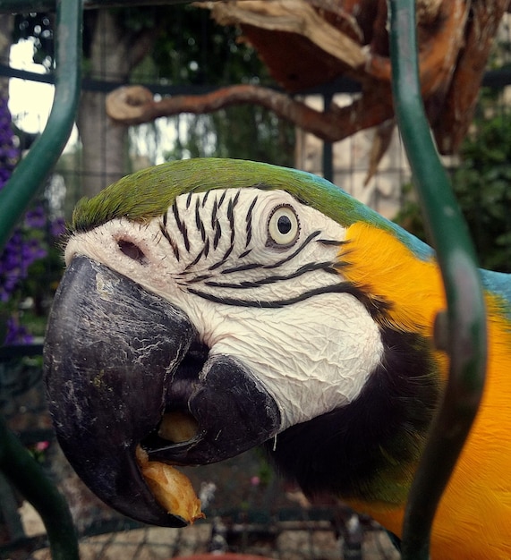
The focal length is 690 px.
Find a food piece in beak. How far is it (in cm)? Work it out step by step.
Position in the image: (170, 487)
Edges: (136, 450), (198, 518)
Size in pixels = sqrt((198 - 136)**2 + (518 - 450)**2) = 92 px
Physical size ~ 3.2 cm
Depth = focal length * physical size / size in pixels = 690 * 3.2 / 92 = 24.0 cm
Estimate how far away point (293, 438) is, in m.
0.261
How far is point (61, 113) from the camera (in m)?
0.184
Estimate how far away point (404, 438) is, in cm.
24.9
